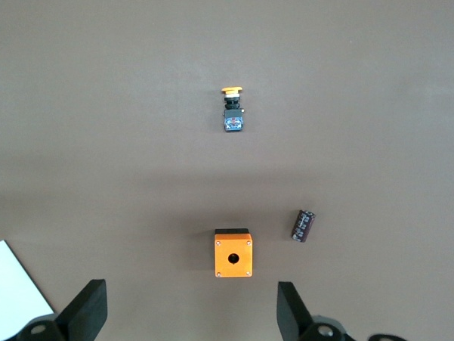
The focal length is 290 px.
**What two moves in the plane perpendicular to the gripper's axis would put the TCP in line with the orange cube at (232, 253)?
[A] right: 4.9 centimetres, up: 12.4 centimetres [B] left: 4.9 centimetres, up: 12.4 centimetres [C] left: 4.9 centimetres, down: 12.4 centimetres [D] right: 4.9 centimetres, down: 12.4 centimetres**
D

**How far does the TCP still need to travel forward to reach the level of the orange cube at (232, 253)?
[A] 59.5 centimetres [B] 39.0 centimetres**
B

